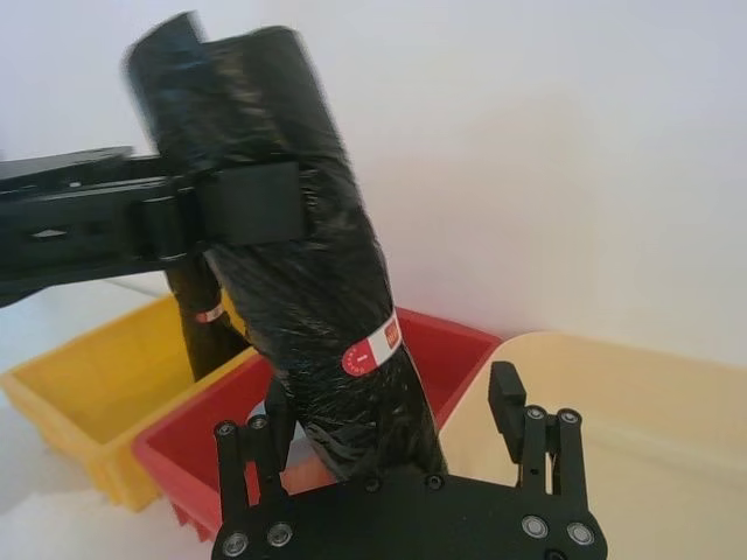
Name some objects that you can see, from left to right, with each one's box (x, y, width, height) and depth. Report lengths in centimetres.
1. yellow plastic bin: [0, 296, 253, 215]; 45.0 cm
2. red plastic bin: [133, 309, 368, 231]; 33.2 cm
3. beige plastic bin: [441, 334, 306, 226]; 35.8 cm

